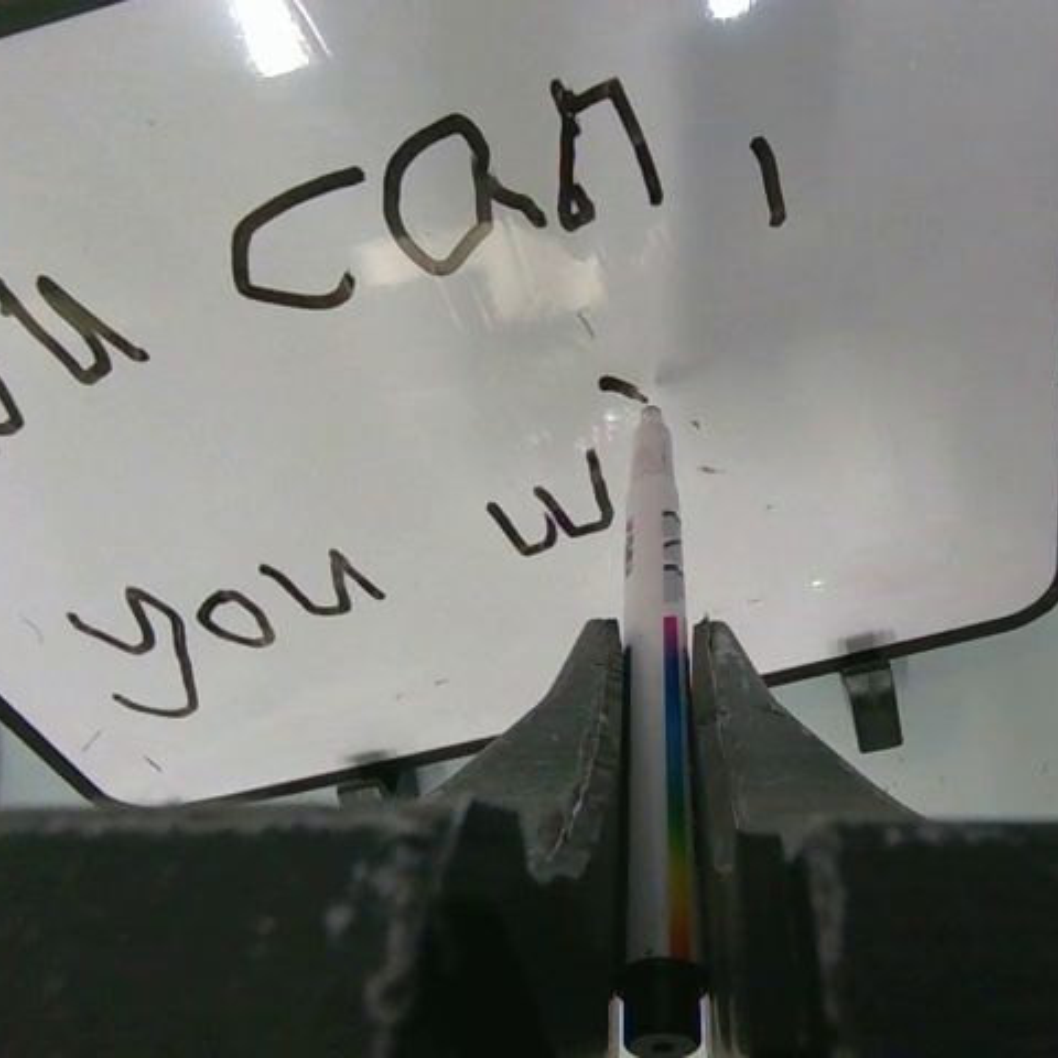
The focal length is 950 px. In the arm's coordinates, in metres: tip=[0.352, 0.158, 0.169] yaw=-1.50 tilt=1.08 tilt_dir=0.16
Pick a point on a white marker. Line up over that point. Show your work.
White marker: pixel (646, 554)
Going straight down, the gripper lands at: (665, 641)
Offset right in the picture ≈ -0.004 m
Offset up in the picture ≈ 0.013 m
Picture right, in the arm's axes = (cos(yaw), sin(yaw)) = (cos(-1.50), sin(-1.50)) = (0.071, -0.997)
Picture up, in the arm's axes = (-sin(yaw), cos(yaw)) = (0.997, 0.071)
Move = offset right * picture right + offset up * picture up = -0.004 * (0.071, -0.997) + 0.013 * (0.997, 0.071) = (0.013, 0.005) m
Goal = tip + move = (0.352, 0.158) + (0.013, 0.005) = (0.365, 0.163) m
Distance to move = sqrt(0.013^2 + 0.005^2) = 0.014 m
Lined up to begin with (within 0.02 m)? 0.014 < 0.02, so yes
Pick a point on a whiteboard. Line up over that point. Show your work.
Whiteboard: pixel (876, 441)
Going straight down, the gripper lands at: (665, 641)
Offset right in the picture ≈ 0.038 m
Offset up in the picture ≈ 0.052 m
Picture right, in the arm's axes = (cos(yaw), sin(yaw)) = (cos(-1.50), sin(-1.50)) = (0.071, -0.997)
Picture up, in the arm's axes = (-sin(yaw), cos(yaw)) = (0.997, 0.071)
Move = offset right * picture right + offset up * picture up = 0.038 * (0.071, -0.997) + 0.052 * (0.997, 0.071) = (0.055, -0.034) m
Goal = tip + move = (0.352, 0.158) + (0.055, -0.034) = (0.407, 0.124) m
Distance to move = sqrt(0.055^2 + (-0.034)^2) = 0.065 m
Lined up to begin with (within 0.02 m)? 0.065 >= 0.02, so no
